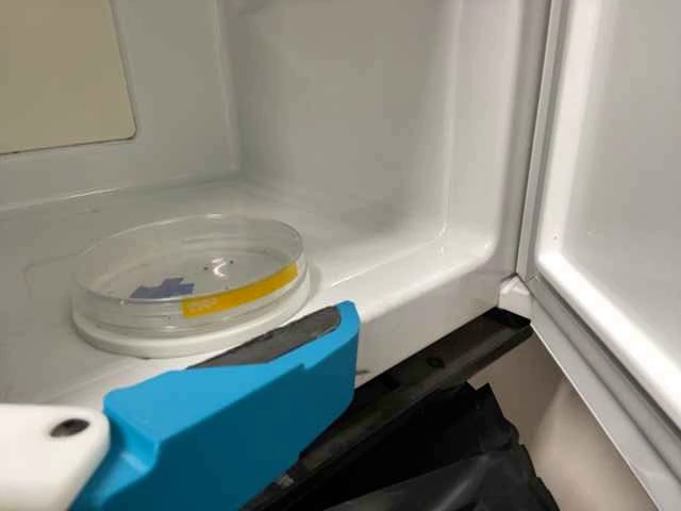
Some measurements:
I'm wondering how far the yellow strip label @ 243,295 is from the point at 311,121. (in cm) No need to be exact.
19 centimeters

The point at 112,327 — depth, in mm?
170 millimeters

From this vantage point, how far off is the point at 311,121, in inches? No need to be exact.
13 inches

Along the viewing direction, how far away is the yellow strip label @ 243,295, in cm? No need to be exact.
17 centimeters

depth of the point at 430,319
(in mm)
224 millimeters

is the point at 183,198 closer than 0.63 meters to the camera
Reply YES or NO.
YES

